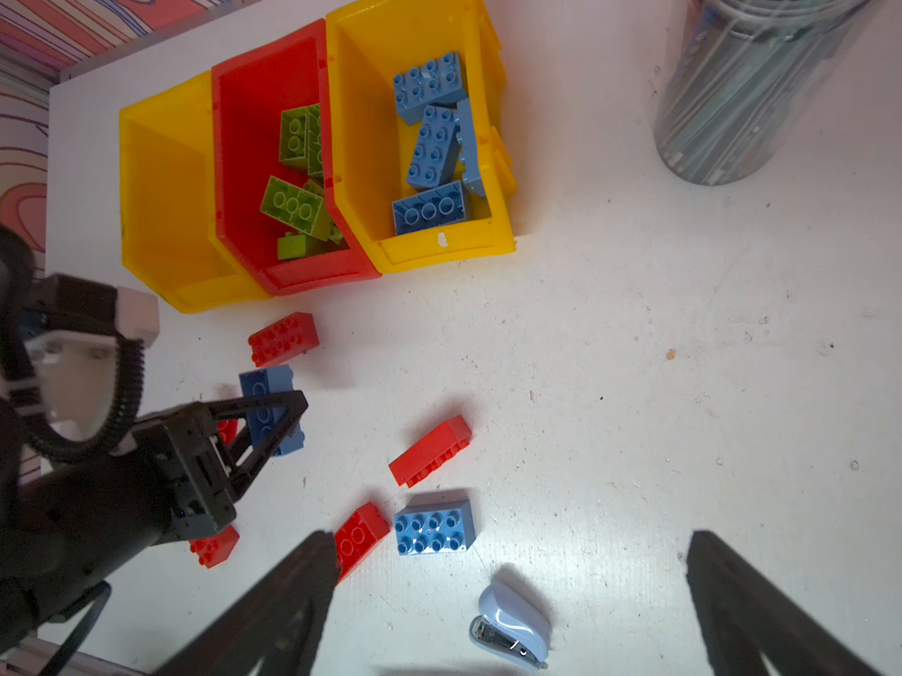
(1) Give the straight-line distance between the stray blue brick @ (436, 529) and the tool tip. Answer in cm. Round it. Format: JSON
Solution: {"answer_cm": 24}
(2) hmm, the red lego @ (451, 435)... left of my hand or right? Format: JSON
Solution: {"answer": "left"}
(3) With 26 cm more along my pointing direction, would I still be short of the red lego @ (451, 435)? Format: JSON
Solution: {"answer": false}
